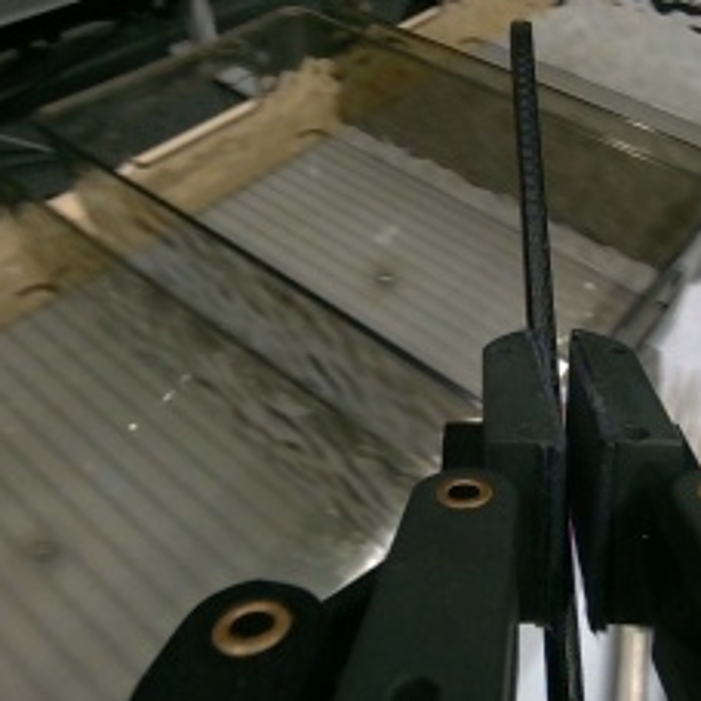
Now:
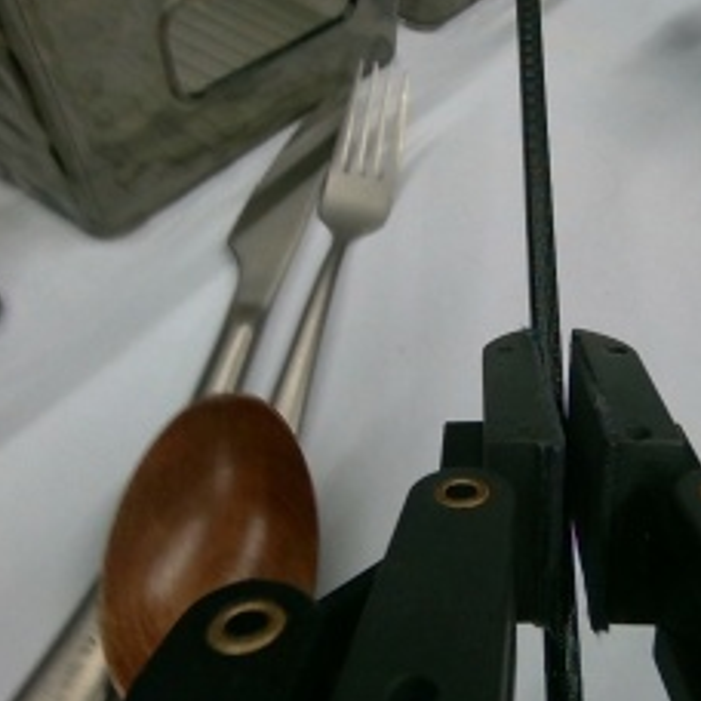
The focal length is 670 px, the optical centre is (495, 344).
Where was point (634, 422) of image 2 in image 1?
on the gripper
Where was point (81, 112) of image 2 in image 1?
hidden
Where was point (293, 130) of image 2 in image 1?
hidden
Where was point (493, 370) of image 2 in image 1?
on the gripper
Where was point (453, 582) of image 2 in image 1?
on the gripper
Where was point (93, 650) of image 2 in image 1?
out of view
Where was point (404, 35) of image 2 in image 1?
[679, 282]
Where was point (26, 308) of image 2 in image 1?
hidden
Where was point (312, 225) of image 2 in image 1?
hidden
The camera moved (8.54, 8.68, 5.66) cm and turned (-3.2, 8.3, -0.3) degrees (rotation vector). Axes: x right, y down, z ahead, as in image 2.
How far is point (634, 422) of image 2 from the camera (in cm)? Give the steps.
Match in image 1: it moves with the camera, so can't triangulate
Estimated depth ≈ 8.1 cm
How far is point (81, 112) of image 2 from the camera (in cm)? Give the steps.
Match in image 1: hidden, so can't triangulate
Estimated depth ≈ 16.9 cm
